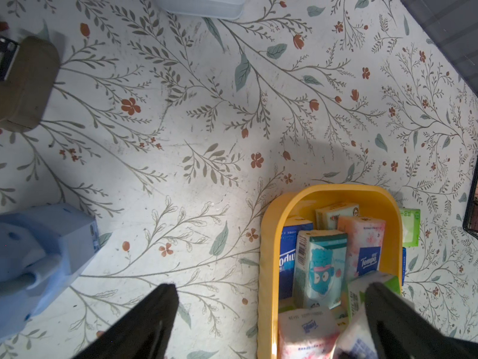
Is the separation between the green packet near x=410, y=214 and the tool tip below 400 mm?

yep

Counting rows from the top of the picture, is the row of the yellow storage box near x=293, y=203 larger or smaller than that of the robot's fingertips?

smaller

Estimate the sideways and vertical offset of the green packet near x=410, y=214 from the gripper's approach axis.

right 205 mm; down 85 mm

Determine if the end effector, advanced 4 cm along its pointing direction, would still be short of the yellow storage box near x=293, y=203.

yep

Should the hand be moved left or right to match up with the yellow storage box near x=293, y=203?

right

